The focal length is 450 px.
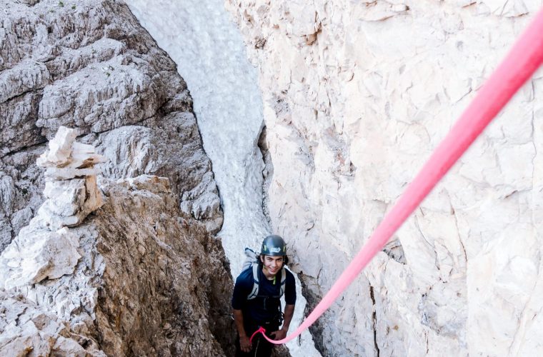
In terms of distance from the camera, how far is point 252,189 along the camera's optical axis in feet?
33.3

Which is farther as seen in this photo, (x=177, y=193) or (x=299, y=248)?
(x=177, y=193)

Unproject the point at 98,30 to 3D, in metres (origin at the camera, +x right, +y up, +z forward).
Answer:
(-3.87, 3.31, 9.98)

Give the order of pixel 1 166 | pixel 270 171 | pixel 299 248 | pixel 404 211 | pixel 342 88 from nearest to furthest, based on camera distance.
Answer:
pixel 404 211 → pixel 342 88 → pixel 299 248 → pixel 1 166 → pixel 270 171

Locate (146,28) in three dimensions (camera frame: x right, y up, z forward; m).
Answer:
(-3.10, 3.72, 11.11)

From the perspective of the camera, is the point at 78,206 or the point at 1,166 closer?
the point at 78,206

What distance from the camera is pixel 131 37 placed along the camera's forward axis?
10469 millimetres

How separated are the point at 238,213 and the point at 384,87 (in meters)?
7.38

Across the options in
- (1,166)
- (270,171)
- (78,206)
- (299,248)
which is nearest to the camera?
(78,206)

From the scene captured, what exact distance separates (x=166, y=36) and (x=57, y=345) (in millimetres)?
10320

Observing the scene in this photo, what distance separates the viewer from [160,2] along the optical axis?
436 inches

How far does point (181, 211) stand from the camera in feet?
16.3

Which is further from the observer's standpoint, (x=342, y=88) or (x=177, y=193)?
(x=177, y=193)

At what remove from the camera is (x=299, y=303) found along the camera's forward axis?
23.7 feet

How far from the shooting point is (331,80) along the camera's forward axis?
158 inches

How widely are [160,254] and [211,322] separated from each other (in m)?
0.95

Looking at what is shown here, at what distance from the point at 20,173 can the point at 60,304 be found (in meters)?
7.64

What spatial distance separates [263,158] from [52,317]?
862 centimetres

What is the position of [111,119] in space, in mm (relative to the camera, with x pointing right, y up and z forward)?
(-3378, 1241, 9406)

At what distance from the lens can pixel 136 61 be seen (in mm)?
10148

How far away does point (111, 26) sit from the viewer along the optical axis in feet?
33.2

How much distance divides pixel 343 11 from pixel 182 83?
8233 mm

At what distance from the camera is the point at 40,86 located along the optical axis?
907cm
